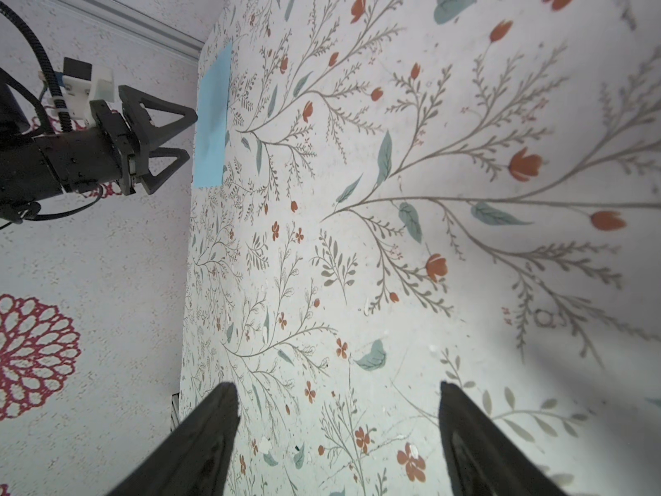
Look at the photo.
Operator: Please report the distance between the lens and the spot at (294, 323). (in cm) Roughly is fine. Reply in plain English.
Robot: The estimated depth of the spot at (294, 323) from the camera is 24 cm.
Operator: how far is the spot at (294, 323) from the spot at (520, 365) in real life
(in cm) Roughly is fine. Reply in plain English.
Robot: The spot at (520, 365) and the spot at (294, 323) sit about 17 cm from each other.
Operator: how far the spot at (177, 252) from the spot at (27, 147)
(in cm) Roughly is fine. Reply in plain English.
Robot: A string stretched from the spot at (177, 252) to the spot at (27, 147) would measure 38 cm.
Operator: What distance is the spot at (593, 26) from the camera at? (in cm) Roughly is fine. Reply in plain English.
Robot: The spot at (593, 26) has a depth from the camera of 9 cm.
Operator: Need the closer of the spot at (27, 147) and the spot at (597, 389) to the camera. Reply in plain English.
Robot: Looking at the spot at (27, 147) and the spot at (597, 389), the camera sits closer to the spot at (597, 389).
